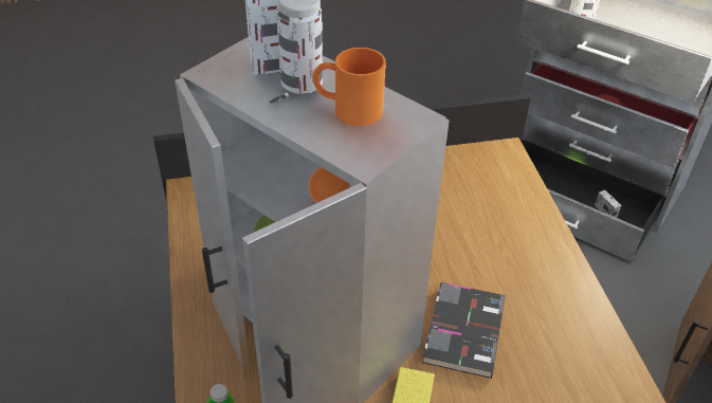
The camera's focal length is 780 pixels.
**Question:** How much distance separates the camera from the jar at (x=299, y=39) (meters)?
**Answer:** 1.18 metres

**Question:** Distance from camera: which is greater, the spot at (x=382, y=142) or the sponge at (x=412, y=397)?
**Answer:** the sponge at (x=412, y=397)

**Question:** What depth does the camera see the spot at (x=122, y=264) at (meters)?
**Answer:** 2.66 metres

